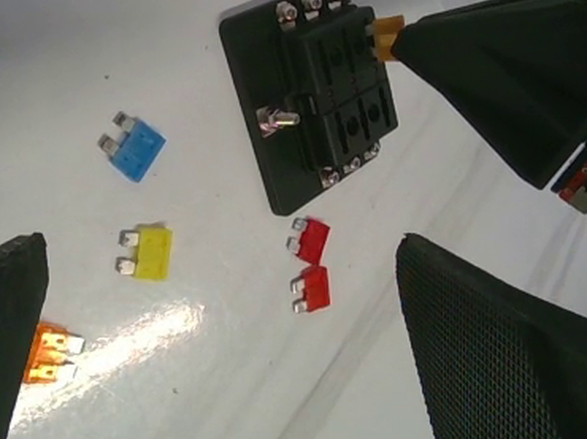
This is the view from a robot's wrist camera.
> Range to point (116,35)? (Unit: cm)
Maybe 20.2 cm.
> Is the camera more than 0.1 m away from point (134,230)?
Yes.
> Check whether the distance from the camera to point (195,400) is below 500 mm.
Yes.
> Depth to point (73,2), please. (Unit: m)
That's 0.190 m.
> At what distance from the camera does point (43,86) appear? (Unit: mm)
The depth is 187 mm.
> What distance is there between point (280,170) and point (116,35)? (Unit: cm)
approx 8.7 cm
